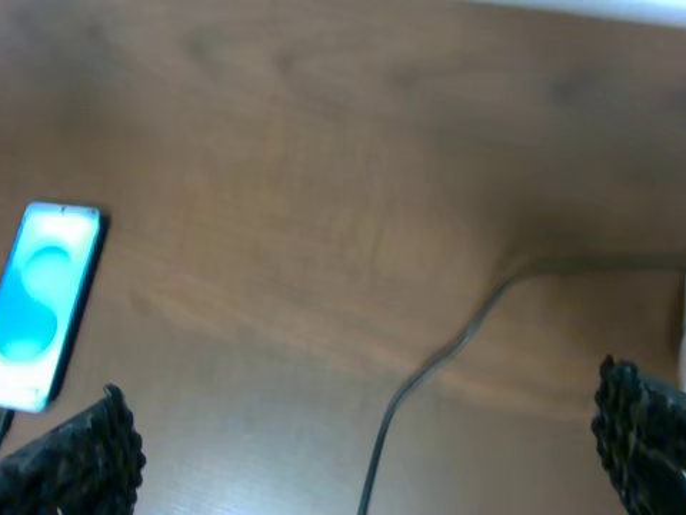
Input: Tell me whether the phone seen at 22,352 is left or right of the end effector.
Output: Left
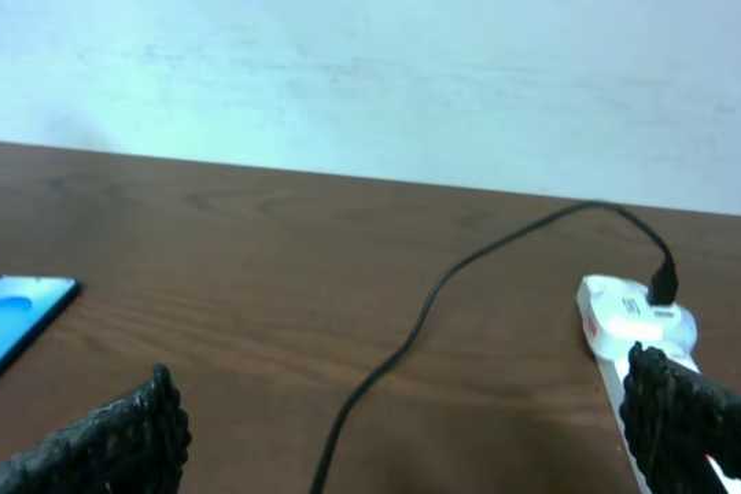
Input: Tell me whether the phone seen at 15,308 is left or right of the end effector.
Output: Left
